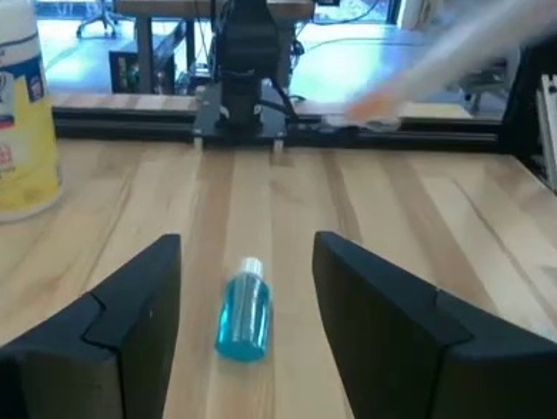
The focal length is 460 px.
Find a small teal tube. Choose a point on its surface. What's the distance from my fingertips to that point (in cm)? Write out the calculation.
Where the fingertips would meet: at (253, 251), depth ≈ 11.0 cm
Small teal tube: at (243, 329), depth ≈ 32.4 cm
Ahead = object depth − fingertip depth = 32.4 − 11.0 = 21.4 cm
Right of the fingertips ≈ 1.3 cm
Down from the fingertips ≈ 9.3 cm
Straight-line distance = √(ahead² + right² + down²) = √(21.4² + 1.3² + 9.3²) = 23.4 cm
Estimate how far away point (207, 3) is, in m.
1.747
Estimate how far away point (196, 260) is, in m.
0.419
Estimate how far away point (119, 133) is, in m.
0.652
